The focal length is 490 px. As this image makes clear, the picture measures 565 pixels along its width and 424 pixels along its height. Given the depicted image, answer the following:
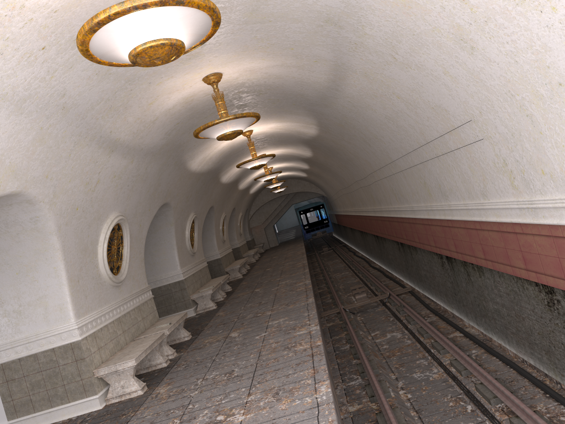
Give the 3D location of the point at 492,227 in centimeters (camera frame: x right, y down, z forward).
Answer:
(261, 19, 606)

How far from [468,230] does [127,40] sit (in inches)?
215

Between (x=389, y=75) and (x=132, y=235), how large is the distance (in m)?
5.70

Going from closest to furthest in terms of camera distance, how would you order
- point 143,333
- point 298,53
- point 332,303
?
point 298,53, point 143,333, point 332,303

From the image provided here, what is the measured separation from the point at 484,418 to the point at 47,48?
19.6ft

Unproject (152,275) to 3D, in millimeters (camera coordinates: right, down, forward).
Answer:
(-3370, 1653, 12691)

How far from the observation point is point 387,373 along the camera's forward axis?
786 centimetres

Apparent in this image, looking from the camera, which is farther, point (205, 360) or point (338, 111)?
point (338, 111)

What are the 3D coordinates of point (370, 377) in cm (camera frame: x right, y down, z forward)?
(132, 248, 733)

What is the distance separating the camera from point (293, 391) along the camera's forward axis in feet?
16.8

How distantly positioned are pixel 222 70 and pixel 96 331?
4.20m

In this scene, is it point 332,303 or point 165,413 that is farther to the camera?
point 332,303

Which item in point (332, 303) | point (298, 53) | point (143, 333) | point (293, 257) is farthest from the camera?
point (293, 257)

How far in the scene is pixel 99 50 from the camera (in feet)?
10.9

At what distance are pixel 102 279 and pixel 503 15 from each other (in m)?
6.66

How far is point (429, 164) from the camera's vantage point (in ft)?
24.8

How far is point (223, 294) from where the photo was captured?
14413 millimetres

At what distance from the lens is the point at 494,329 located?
748 cm

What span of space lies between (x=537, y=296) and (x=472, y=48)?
308cm

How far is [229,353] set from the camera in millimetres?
7513

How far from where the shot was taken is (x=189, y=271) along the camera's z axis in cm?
1347

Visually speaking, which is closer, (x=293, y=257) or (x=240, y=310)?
(x=240, y=310)

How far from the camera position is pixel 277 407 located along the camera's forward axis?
4800 mm
